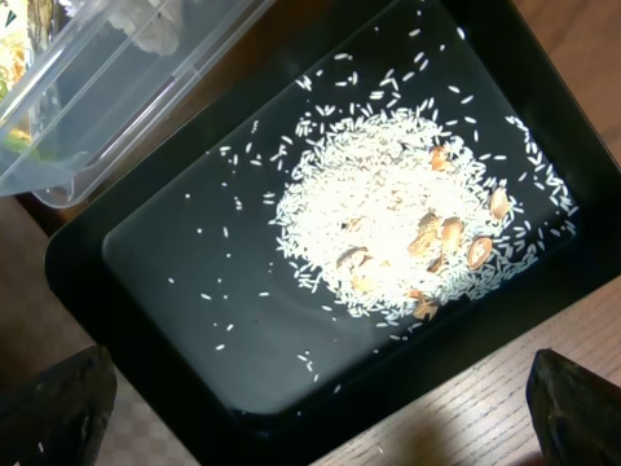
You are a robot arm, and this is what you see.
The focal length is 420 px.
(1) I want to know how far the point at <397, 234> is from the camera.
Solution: 9.6 inches
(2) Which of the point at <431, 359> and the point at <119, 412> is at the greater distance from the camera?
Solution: the point at <119, 412>
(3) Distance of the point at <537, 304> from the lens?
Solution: 8.6 inches
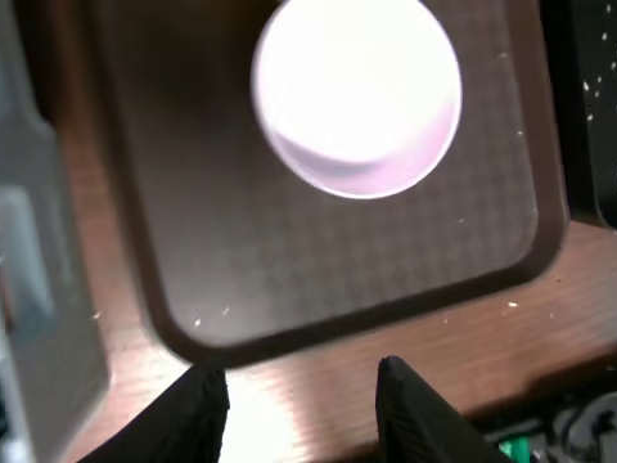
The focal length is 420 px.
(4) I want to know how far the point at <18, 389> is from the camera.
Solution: 5.9 inches
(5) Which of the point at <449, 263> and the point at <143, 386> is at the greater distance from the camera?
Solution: the point at <449, 263>
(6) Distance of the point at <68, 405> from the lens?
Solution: 7.4 inches
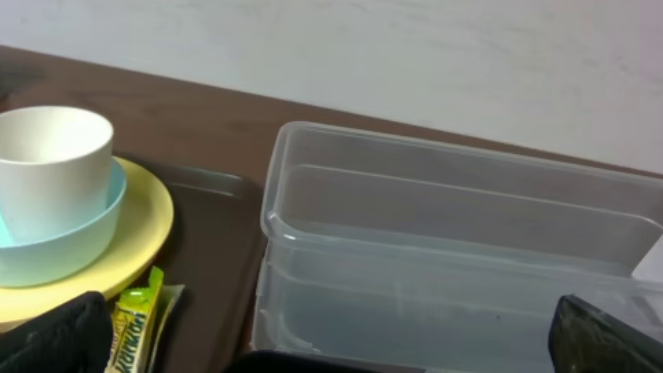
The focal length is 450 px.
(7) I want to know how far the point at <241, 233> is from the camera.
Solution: 14.4 inches
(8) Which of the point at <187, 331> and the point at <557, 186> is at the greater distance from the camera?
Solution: the point at <557, 186>
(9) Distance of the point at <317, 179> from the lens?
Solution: 13.7 inches
